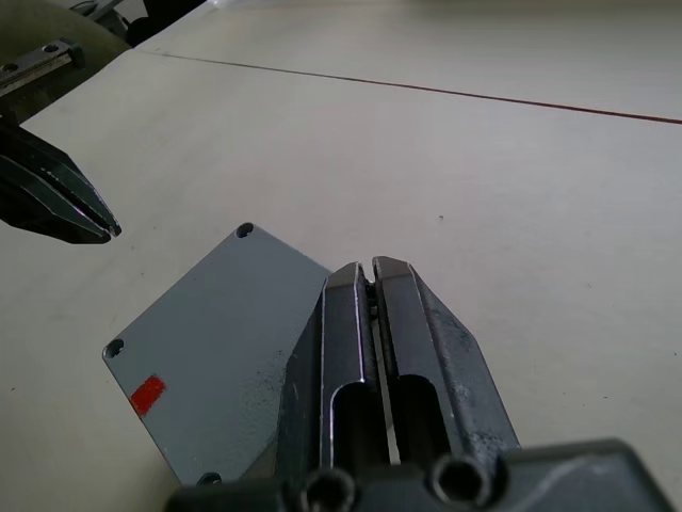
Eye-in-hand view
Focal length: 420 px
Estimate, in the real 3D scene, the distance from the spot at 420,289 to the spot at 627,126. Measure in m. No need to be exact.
0.19 meters
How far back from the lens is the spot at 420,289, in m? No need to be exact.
0.08 meters
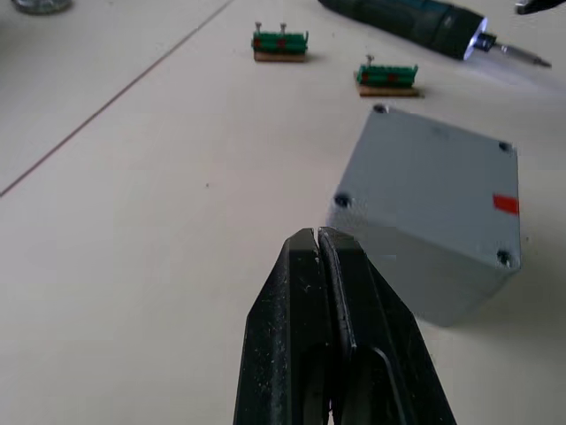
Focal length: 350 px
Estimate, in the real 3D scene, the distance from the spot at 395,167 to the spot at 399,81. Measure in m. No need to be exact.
0.15 meters
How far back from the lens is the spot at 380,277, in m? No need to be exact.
0.07 meters
